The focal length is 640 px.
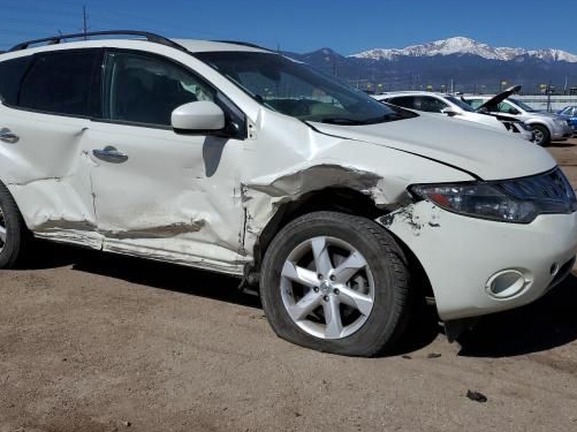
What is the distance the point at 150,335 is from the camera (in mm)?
3844

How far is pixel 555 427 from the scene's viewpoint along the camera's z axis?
2.84 metres

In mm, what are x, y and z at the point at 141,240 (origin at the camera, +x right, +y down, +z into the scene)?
(-974, 160, 4196)

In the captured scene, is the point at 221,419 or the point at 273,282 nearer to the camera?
the point at 221,419

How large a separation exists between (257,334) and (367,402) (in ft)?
3.27

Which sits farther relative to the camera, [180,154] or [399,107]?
[399,107]

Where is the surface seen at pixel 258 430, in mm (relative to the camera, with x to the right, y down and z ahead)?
(-132, 941, 2820)

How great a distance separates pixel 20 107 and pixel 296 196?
256cm

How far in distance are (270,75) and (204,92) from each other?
0.55 meters

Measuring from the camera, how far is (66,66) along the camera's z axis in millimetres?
4646

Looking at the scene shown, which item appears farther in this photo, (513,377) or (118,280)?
(118,280)

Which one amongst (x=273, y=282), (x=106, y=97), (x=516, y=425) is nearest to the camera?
(x=516, y=425)

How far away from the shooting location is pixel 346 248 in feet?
11.2

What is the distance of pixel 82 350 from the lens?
363cm

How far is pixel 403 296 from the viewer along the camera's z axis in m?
3.29

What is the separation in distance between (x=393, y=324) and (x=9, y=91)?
352cm

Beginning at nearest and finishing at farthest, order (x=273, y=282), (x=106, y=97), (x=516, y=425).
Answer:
(x=516, y=425) < (x=273, y=282) < (x=106, y=97)

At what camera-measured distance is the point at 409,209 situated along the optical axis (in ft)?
10.6

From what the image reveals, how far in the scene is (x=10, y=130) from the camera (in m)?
4.75

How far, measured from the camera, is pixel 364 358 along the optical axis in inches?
137

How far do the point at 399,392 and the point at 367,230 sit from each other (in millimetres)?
811

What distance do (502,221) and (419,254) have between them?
42 centimetres

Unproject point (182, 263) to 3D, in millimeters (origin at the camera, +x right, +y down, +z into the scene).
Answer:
(-673, 300, 4047)
